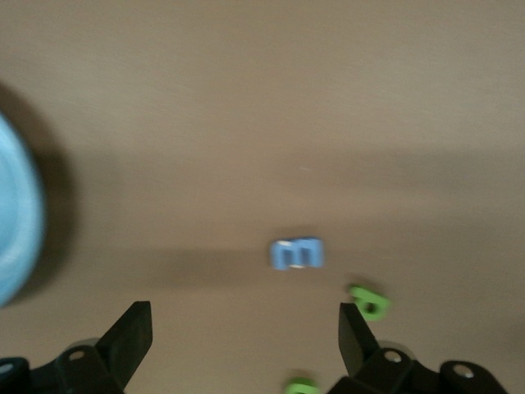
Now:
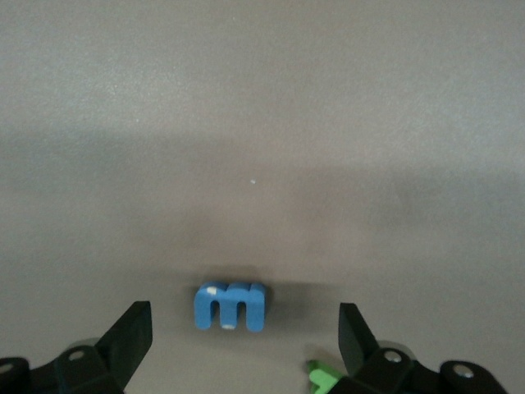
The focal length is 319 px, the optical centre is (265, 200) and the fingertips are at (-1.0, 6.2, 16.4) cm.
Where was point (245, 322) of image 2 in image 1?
[310, 261]
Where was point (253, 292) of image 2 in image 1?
[313, 241]
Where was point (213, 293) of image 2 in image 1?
[284, 244]
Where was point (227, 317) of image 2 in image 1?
[296, 259]
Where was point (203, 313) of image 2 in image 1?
[278, 259]
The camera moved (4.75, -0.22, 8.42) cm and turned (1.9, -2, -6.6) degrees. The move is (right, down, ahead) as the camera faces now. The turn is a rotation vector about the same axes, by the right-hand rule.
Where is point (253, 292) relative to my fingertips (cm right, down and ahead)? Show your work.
Same point in image 1: (313, 241)
Lens distortion: small
Corrected for the turn = (313, 241) rotated by (-1.9, 2, 6.6) degrees = (319, 258)
Shift in x = 319 − 253 = 66 px
Pixels from centre = 319 − 265 = 54 px
Depth = (focal length × move right − pixels from centre × move ahead) / shift = (319 × 4.75 − 54 × 8.42) / 66 = (1515.25 − 454.68) / 66 = 1060.57 / 66 = 16.1 cm
Right of the camera = (x − centre x) × depth / focal length = (253 − 265) × 16.1 / 319 = -0.6 cm
Down from the camera = (y − centre y) × depth / focal length = (292 − 200) × 16.1 / 319 = 4.6 cm
Offset = (right, down, depth) − fingertips = (-0.6, 4.6, 16.1) − (-1.0, 6.2, 16.4) = (0.4, -1.6, -0.3) cm
Would closing now pinch that exact spot? maybe
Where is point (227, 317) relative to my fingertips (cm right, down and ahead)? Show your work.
Same point in image 1: (296, 259)
Lens distortion: small
Corrected for the turn = (296, 259) rotated by (-1.9, 2, 6.6) degrees = (300, 274)
Shift in x = 300 − 227 = 73 px
Pixels from centre = 300 − 265 = 35 px
Depth = (focal length × move right − pixels from centre × move ahead) / shift = (319 × 4.75 − 35 × 8.42) / 73 = (1515.25 − 294.7) / 73 = 1220.55 / 73 = 16.7 cm
Right of the camera = (x − centre x) × depth / focal length = (227 − 265) × 16.7 / 319 = -2.0 cm
Down from the camera = (y − centre y) × depth / focal length = (317 − 200) × 16.7 / 319 = 6.1 cm
Offset = (right, down, depth) − fingertips = (-2.0, 6.1, 16.7) − (-1.0, 6.2, 16.4) = (-1.0, -0.1, 0.3) cm
Would closing now pinch that exact spot? yes
